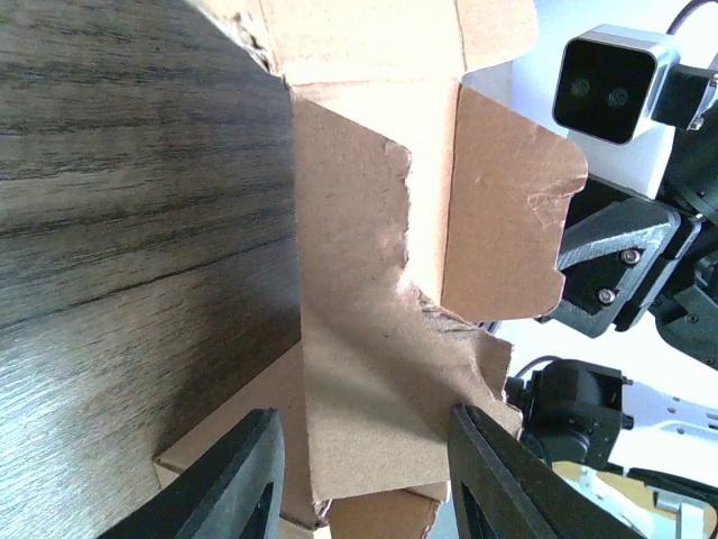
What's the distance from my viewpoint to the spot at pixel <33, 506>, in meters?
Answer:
about 0.106 m
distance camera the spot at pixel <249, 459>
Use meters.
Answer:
about 0.075 m
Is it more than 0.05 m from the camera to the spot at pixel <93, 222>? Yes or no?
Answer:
yes
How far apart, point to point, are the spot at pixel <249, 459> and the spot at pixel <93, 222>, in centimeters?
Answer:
about 7.7 cm
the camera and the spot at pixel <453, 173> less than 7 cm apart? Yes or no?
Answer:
no
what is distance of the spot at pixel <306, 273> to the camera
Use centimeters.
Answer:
about 8.2 cm
